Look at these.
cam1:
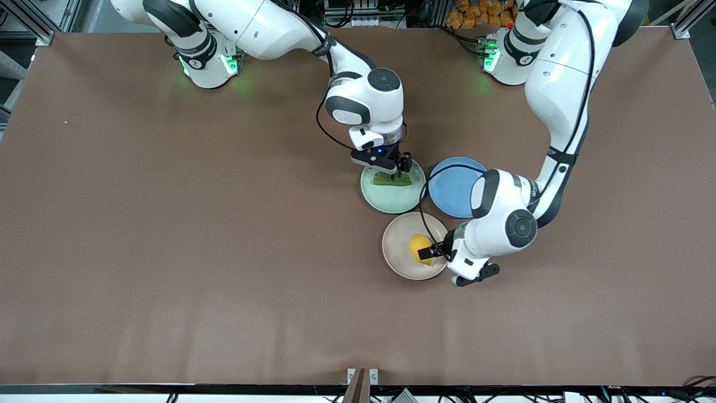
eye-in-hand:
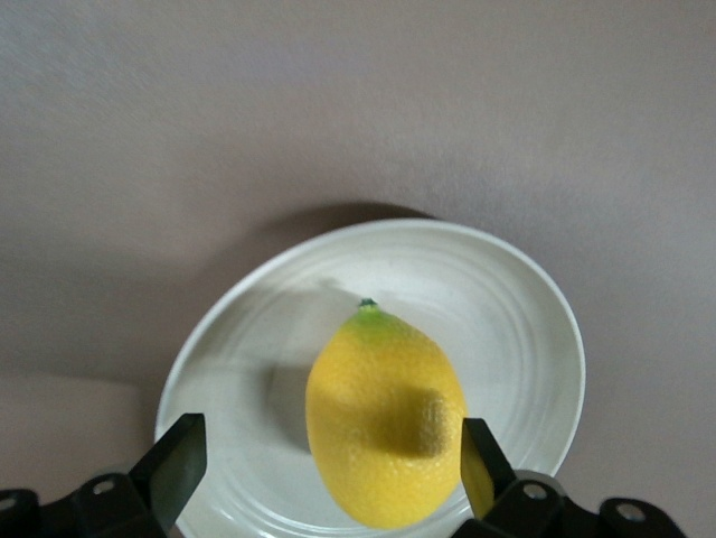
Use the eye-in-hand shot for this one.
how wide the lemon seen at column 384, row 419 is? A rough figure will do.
0.07 metres.
